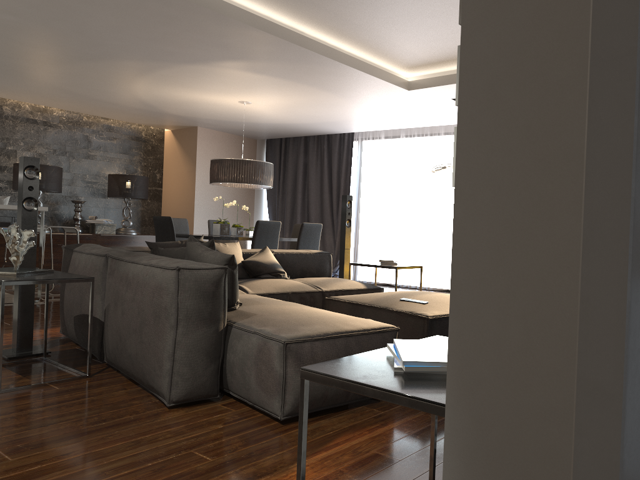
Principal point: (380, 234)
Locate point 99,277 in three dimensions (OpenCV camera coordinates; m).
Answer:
(-1.75, 0.27, 3.42)

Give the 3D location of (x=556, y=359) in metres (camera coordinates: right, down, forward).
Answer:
(0.21, 0.15, 0.66)

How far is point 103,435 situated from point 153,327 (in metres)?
0.57

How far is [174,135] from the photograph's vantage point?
30.9ft

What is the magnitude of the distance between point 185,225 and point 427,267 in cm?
368

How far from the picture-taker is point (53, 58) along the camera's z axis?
219 inches

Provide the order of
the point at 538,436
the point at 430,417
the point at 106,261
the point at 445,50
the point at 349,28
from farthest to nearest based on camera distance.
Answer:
the point at 445,50 → the point at 349,28 → the point at 106,261 → the point at 430,417 → the point at 538,436

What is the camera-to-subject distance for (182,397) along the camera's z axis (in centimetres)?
262

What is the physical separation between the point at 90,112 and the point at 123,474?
25.3 feet

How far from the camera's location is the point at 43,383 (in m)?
2.89

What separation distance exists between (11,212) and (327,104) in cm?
480

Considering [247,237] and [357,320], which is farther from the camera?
[247,237]

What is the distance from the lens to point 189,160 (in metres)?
9.13

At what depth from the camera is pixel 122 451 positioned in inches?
82.9

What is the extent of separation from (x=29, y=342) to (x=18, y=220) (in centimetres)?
78

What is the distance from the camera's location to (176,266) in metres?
2.61

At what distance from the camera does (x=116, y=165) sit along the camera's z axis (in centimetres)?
895

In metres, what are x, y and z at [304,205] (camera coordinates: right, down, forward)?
(-1.37, -0.51, 9.86)

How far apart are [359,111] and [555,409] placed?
7.02 meters

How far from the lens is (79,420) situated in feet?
7.92

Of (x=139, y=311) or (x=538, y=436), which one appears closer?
(x=538, y=436)

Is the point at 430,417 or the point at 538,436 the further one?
the point at 430,417

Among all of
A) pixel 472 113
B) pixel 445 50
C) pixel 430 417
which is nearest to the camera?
pixel 472 113
